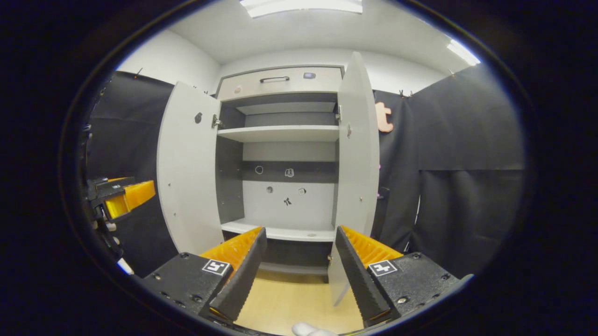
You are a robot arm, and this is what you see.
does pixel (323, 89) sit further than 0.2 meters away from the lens yes
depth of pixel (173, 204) 0.320 meters from the camera.
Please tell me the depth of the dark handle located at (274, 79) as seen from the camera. I'd estimate 0.474 meters.
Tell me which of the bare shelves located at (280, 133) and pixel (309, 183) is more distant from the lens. Probably pixel (309, 183).
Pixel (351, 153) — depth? Pixel (351, 153) sits about 0.361 meters away.
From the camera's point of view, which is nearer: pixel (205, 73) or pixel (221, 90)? I'd say pixel (221, 90).
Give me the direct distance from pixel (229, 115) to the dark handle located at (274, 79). Around 0.266 meters.
